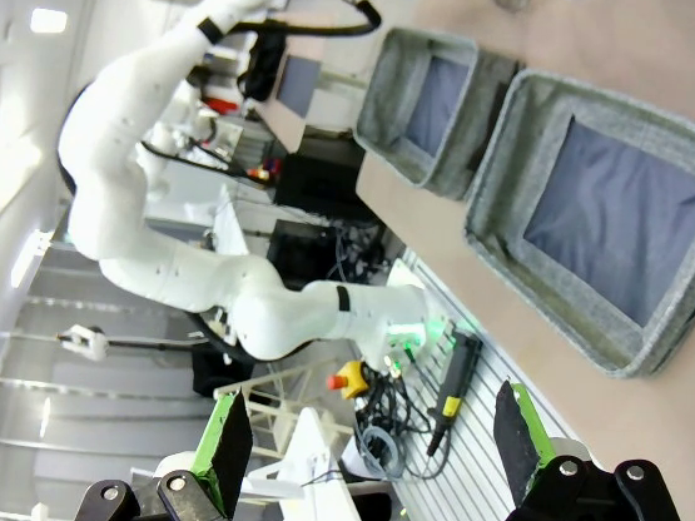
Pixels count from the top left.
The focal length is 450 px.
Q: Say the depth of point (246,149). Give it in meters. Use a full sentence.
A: From the lens, point (246,149) is about 2.100 m away.
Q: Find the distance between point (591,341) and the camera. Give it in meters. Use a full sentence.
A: Measured from the camera, point (591,341) is 0.398 m away.
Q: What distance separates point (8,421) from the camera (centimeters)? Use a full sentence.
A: Point (8,421) lies at roughly 287.1 cm from the camera.
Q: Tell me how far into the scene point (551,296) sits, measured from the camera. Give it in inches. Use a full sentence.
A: Looking through the camera, point (551,296) is about 18.5 in away.
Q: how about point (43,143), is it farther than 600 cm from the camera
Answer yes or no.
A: No.
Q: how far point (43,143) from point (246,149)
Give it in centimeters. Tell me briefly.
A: Straight-line distance, point (43,143) to point (246,149): 321.1 cm.
